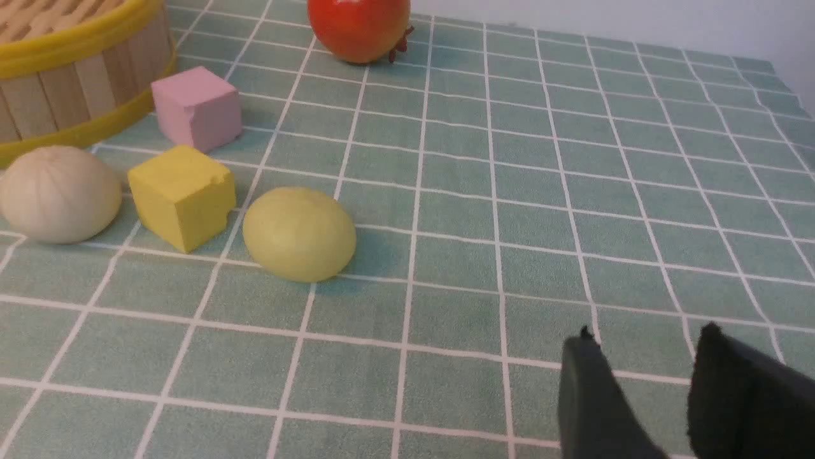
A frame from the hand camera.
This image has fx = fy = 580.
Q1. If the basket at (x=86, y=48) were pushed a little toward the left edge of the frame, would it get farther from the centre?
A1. yes

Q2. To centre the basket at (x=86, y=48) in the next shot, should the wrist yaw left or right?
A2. left

